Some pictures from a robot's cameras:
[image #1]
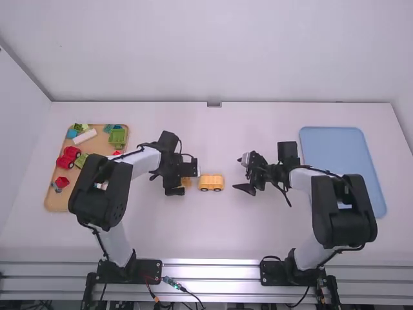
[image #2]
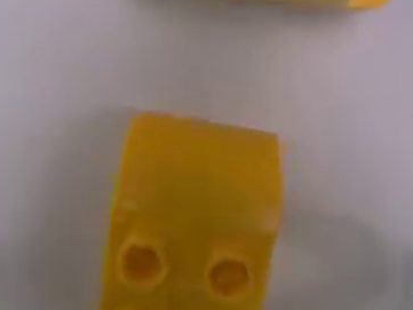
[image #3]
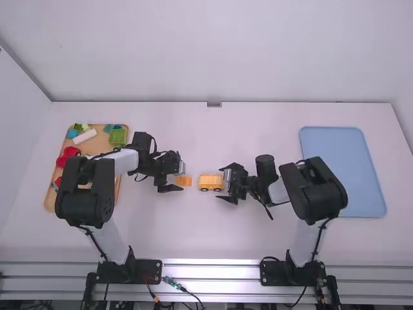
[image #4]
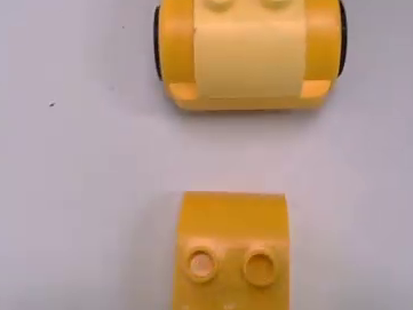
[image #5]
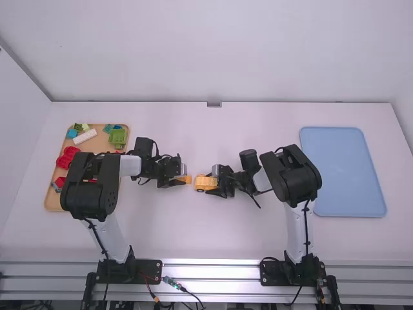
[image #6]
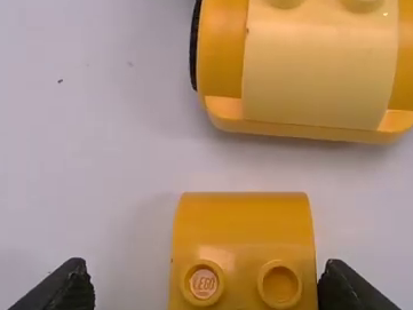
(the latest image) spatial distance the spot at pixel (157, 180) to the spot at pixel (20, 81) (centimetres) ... 6
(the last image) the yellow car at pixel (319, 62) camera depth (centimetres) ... 10
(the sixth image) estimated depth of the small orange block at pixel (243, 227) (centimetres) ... 10
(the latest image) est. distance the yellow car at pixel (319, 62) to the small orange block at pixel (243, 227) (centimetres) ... 4
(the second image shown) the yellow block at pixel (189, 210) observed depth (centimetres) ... 8
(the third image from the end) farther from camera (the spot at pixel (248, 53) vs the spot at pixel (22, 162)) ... spot at pixel (22, 162)
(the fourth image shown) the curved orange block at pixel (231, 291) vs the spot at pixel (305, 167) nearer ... curved orange block at pixel (231, 291)
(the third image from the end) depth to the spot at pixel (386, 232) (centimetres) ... 14
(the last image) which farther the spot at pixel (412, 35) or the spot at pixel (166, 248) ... spot at pixel (166, 248)
